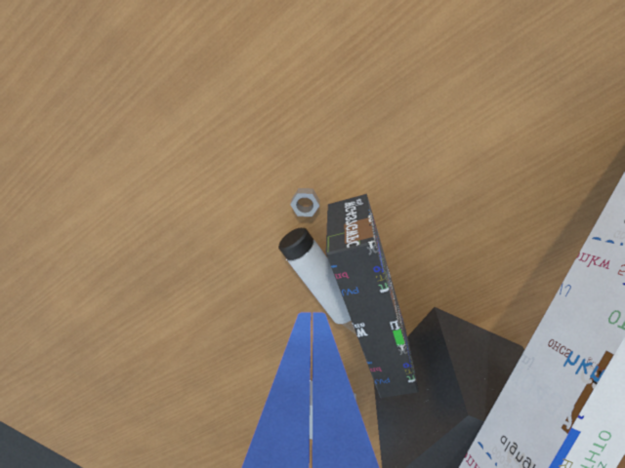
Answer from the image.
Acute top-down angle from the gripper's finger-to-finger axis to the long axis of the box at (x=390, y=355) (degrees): 71°
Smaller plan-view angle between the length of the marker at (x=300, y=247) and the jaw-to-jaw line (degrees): 58°
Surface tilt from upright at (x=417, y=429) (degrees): 0°
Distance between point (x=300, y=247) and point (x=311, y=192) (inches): 1 inch
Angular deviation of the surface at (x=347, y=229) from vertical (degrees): 0°
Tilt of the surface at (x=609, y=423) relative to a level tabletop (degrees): 24°
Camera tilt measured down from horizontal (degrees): 59°
